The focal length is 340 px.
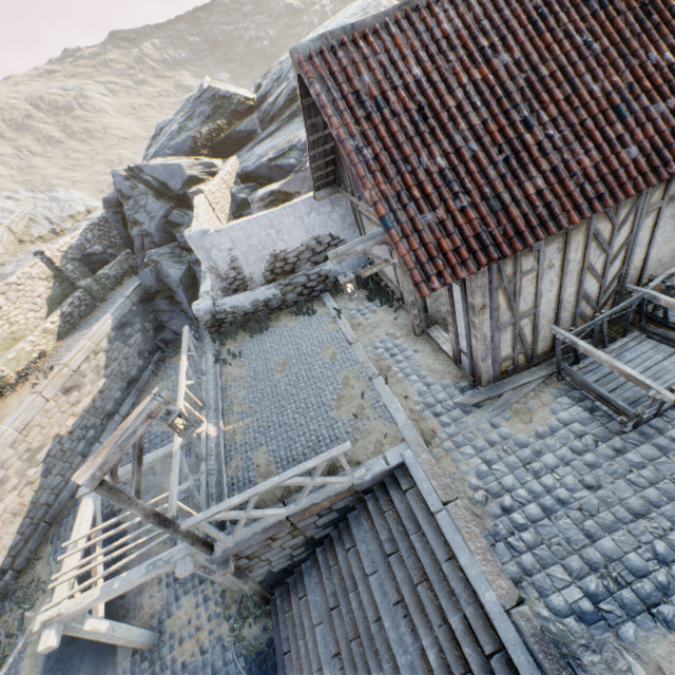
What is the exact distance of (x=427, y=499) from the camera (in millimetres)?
5613

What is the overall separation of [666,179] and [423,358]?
16.3 feet

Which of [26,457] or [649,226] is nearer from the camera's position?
[649,226]

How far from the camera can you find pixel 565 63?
16.8ft

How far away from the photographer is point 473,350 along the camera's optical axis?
6348 millimetres

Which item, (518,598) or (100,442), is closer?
(518,598)

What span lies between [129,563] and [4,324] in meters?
11.9

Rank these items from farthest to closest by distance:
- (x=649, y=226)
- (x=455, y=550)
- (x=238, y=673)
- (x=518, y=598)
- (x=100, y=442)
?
(x=100, y=442) > (x=238, y=673) > (x=649, y=226) > (x=455, y=550) > (x=518, y=598)

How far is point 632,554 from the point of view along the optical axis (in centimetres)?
436

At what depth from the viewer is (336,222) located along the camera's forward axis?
34.0 feet

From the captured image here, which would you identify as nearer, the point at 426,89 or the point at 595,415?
the point at 426,89

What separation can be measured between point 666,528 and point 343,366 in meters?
6.12

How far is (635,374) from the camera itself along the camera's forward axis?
16.1 feet

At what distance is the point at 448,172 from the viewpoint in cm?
496

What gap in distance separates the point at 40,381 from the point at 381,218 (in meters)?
15.4

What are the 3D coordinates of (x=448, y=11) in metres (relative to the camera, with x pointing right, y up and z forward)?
(1.74, 5.10, 5.27)

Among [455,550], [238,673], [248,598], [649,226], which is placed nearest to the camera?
[455,550]

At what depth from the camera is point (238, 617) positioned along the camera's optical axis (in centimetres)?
805

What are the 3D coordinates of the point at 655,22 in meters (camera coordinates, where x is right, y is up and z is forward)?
(4.94, 4.89, 5.24)

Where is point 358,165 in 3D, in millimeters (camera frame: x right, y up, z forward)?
(303, 2545, 4980)

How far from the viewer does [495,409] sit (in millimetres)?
6348

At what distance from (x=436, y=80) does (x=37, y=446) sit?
642 inches

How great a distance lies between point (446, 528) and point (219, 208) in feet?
52.3
